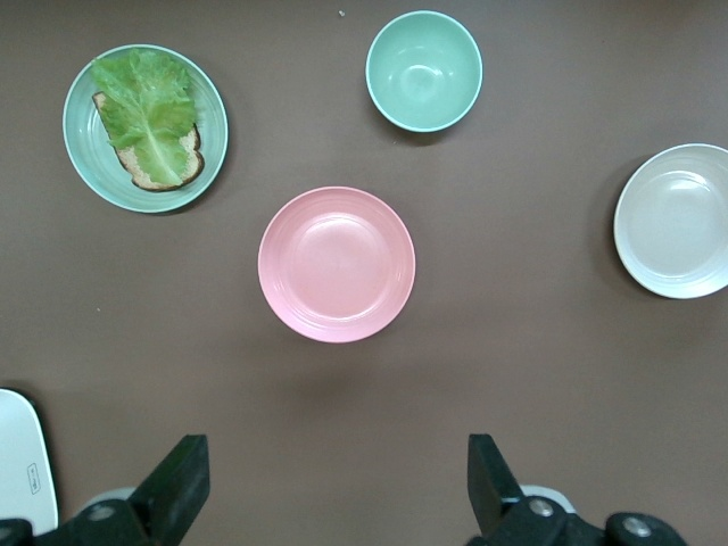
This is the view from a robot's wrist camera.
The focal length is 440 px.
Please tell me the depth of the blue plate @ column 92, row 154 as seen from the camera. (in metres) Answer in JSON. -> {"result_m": 0.548}
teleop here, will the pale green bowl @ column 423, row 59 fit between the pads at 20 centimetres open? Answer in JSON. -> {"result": true}
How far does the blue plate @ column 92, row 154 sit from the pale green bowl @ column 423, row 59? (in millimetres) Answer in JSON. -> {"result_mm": 429}
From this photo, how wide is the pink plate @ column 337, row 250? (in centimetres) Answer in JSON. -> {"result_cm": 19.7}
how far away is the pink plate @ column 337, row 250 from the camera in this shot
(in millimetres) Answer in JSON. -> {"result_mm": 576}
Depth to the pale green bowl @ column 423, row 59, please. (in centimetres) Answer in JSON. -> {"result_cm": 54.2}
